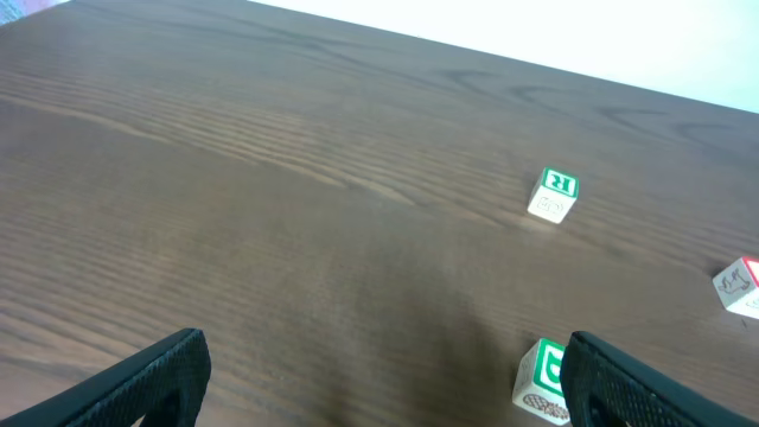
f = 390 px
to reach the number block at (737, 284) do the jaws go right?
Yes
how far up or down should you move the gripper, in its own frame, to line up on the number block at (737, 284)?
Down: 0.098 m
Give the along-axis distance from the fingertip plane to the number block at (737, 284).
Roughly 0.159 m
